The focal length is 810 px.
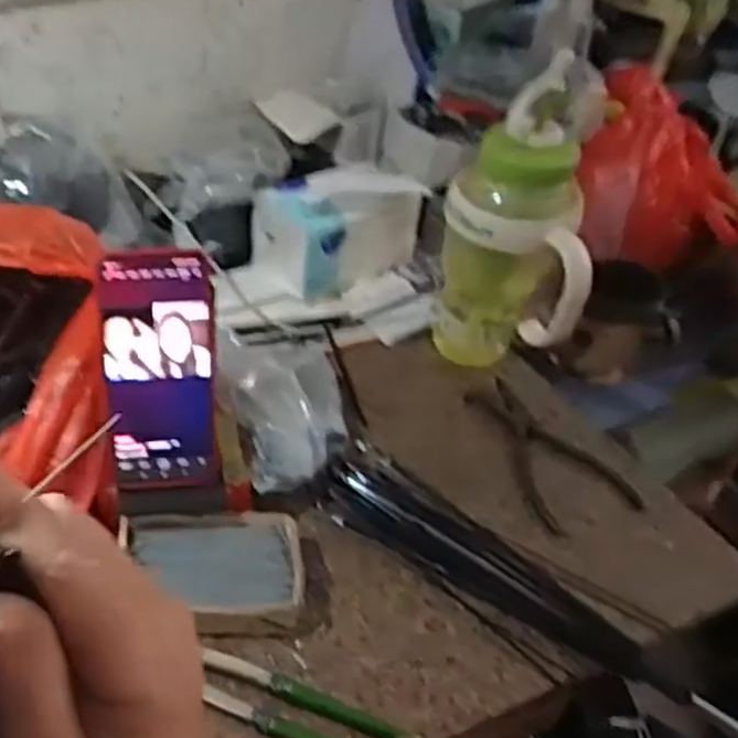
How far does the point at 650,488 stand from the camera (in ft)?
2.427

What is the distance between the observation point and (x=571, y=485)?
2.445ft

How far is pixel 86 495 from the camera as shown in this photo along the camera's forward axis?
560 mm

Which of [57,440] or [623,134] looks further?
[623,134]

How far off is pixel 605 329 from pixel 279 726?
531 millimetres

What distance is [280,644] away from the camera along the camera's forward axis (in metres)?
0.552

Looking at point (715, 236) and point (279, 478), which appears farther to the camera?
point (715, 236)

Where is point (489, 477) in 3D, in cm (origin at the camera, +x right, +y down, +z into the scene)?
(9.6, 9.9, 72.1)

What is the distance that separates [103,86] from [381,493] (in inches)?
19.64

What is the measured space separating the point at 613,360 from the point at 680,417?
385mm

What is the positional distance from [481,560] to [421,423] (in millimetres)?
179

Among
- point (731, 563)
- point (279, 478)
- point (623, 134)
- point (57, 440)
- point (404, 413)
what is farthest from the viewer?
point (623, 134)

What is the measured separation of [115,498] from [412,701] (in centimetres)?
25.4

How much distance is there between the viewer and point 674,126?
99.1cm

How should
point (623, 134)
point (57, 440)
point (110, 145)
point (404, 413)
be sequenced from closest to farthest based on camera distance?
point (57, 440)
point (404, 413)
point (110, 145)
point (623, 134)

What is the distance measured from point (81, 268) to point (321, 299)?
1.068 feet

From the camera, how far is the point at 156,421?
563 mm

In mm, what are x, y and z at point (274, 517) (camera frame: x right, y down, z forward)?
(-75, 116, 601)

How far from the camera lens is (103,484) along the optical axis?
0.562 metres

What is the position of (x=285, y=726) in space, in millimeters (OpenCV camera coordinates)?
(-55, 235, 500)

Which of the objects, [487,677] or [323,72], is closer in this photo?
[487,677]

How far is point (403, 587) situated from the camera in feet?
2.032

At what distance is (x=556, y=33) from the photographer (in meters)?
1.023
